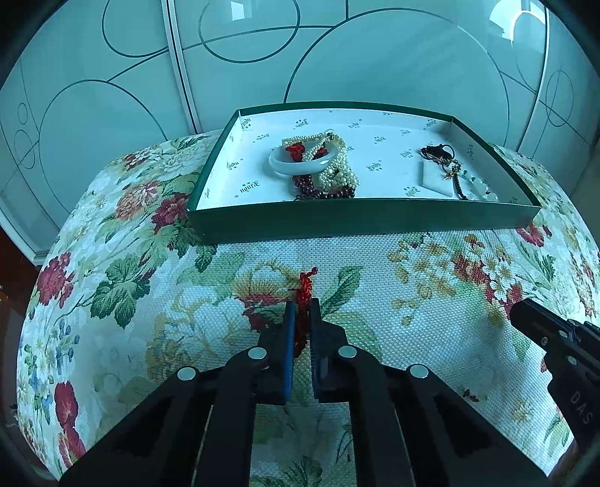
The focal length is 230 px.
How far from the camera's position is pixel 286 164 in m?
0.19

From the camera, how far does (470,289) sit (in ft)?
0.43

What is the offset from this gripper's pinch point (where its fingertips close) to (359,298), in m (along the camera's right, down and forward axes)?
(0.035, -0.006, 0.004)

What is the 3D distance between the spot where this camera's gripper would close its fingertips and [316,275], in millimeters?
26

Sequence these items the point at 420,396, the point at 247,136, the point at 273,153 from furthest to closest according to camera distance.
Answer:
the point at 247,136 → the point at 273,153 → the point at 420,396

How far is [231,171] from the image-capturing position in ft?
0.72

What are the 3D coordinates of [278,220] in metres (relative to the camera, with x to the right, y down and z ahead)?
(-0.016, -0.019, 0.145)

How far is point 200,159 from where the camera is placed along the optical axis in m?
0.25

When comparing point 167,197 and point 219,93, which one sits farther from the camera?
point 219,93

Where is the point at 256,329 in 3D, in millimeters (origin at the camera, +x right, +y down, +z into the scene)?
(-26, 45, 125)

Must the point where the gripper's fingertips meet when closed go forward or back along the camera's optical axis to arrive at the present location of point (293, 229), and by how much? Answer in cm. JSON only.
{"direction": "forward", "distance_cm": 2.3}

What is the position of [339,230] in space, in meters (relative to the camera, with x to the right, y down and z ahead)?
(0.025, -0.014, 0.157)

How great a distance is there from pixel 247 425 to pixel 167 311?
0.11 meters

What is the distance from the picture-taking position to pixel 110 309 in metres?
0.13

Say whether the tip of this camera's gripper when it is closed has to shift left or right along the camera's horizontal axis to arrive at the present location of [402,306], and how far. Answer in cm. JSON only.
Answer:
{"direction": "right", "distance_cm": 6.2}

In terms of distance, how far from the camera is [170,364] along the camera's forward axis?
0.11 m

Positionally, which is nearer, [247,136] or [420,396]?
[420,396]

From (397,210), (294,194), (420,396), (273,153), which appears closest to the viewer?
(420,396)

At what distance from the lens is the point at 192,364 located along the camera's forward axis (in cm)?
11.1

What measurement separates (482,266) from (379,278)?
0.309 feet

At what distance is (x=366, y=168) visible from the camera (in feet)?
0.70

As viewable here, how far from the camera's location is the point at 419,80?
26.7 cm

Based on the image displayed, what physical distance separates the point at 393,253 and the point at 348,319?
0.194 feet

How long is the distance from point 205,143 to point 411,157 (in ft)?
0.88

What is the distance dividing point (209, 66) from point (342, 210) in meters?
0.33

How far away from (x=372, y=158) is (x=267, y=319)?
19.6cm
